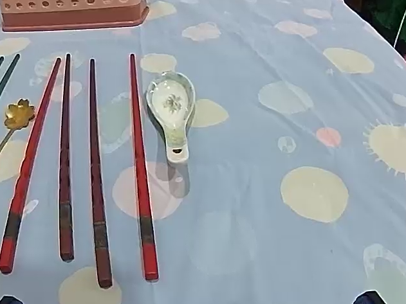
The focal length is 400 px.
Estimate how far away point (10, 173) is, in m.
0.26
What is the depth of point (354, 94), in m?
0.33
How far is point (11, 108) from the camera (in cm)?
29.8
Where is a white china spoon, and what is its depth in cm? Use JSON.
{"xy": [172, 107], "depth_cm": 30.5}
